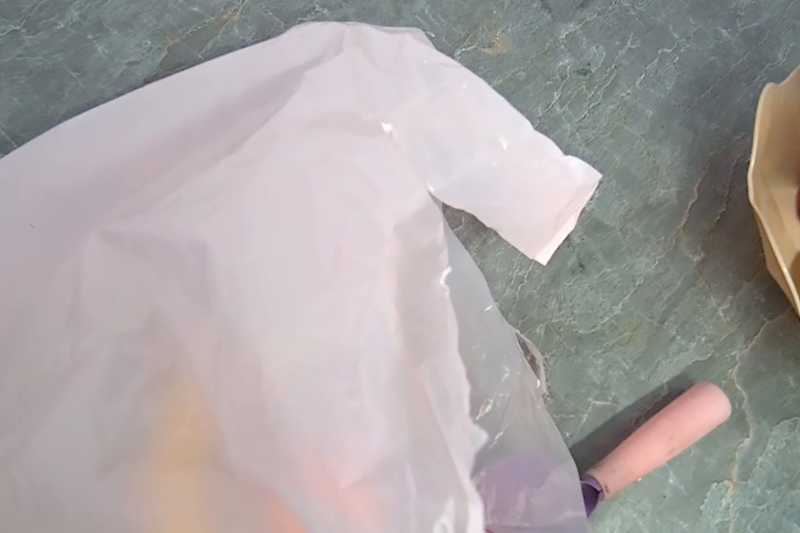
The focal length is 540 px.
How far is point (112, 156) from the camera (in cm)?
30.1
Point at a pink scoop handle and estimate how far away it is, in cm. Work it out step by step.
Position in the image: (691, 417)
Endpoints: (599, 483), (723, 392)
Span in the image = √((723 − 599)² + (483 − 392)²) = 154 px
Actual span ≈ 9.2 cm
Distance = focal length × actual span ÷ span in the image = 540 × 9.2 ÷ 154 = 32.3 cm
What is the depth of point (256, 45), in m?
0.328
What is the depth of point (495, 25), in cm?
38.3
